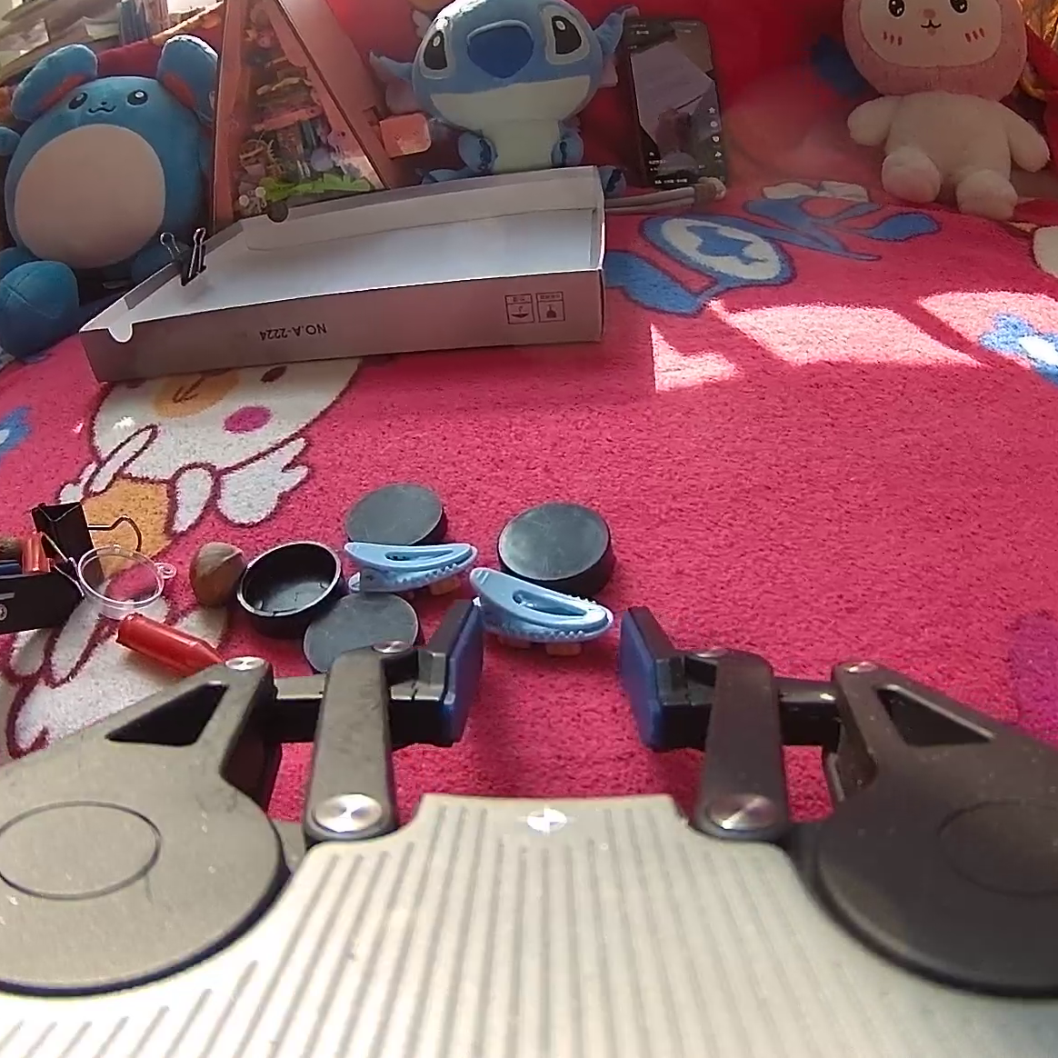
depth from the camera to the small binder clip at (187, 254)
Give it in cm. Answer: 42.5 centimetres
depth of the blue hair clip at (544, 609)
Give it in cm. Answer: 16.6 centimetres
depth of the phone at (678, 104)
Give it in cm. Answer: 51.8 centimetres
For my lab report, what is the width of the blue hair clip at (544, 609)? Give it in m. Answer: 0.014 metres
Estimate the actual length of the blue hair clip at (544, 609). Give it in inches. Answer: 1.3 inches
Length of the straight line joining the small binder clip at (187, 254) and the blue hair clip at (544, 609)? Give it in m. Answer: 0.410 metres
